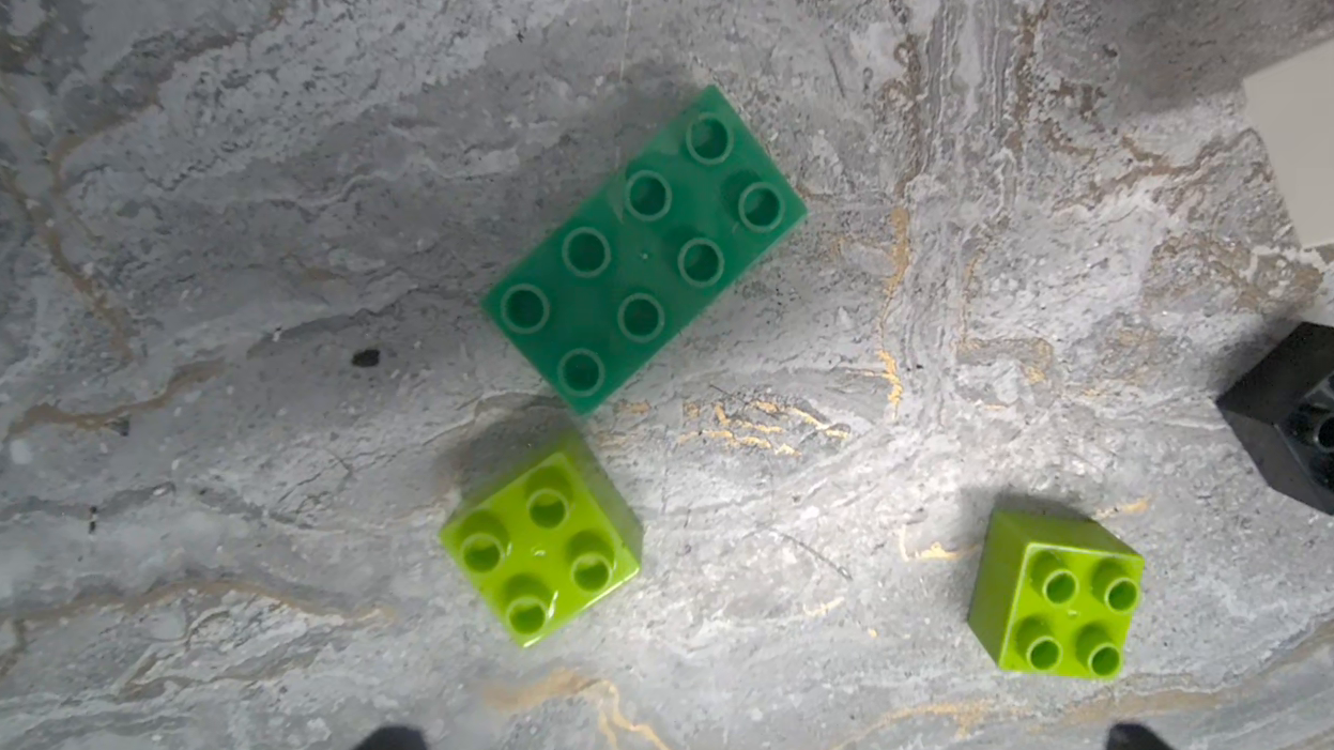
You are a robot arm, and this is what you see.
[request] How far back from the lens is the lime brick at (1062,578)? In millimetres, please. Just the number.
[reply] 169
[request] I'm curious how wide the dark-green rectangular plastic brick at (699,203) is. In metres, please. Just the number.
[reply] 0.029
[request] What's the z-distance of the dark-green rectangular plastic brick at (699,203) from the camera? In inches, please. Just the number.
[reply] 5.6
